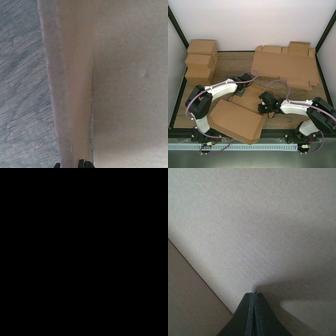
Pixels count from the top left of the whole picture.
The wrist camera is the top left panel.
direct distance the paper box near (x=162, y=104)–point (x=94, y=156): 5.9cm
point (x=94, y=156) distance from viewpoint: 14.0cm
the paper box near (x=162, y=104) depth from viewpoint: 12.1cm
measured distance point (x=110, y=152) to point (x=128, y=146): 1.3cm
